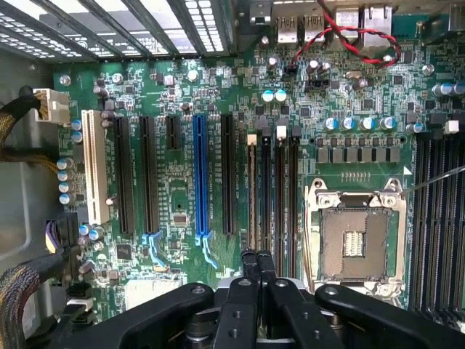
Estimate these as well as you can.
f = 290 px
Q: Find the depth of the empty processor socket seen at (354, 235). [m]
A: 0.218 meters
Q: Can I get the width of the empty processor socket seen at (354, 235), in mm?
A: 48 millimeters
